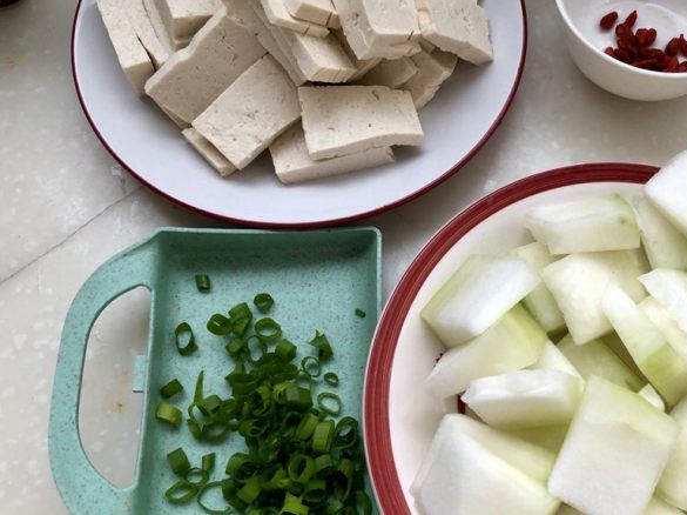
So how far away from us is the sliced tofu seen at 311,168 in this picture in cm?
57.1
What is the length of the sliced tofu seen at 311,168 at its widest or tallest, whichever is longer in cm?
5.4
What's the biggest dimension of the tofu block seen at 357,119 in cm?
5.1
Distance of the tofu block seen at 357,119 relative to the sliced tofu seen at 311,168 in cm?
3.0
